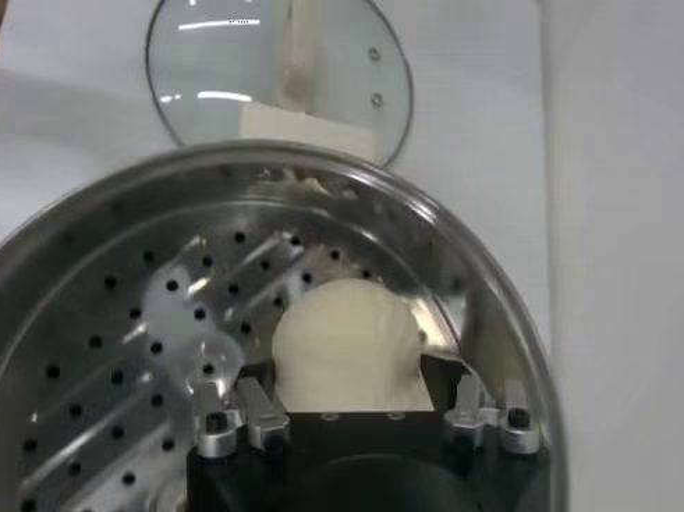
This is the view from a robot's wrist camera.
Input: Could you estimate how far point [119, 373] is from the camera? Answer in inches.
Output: 9.8 inches
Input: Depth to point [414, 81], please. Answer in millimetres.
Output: 537 millimetres
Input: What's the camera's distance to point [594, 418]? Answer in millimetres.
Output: 460 millimetres
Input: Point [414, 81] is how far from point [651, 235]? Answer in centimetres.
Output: 29.6 centimetres
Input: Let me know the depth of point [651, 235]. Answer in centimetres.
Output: 44.4 centimetres
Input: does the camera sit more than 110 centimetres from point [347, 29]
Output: no
